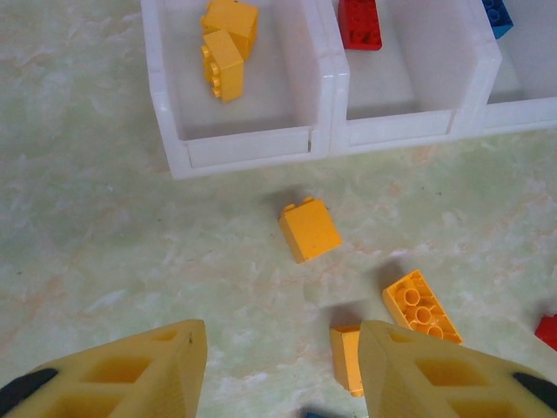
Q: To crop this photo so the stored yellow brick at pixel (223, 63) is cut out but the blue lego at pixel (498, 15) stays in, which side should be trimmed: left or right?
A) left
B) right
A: A) left
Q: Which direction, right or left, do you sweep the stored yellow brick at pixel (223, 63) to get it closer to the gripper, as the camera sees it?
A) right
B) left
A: A) right
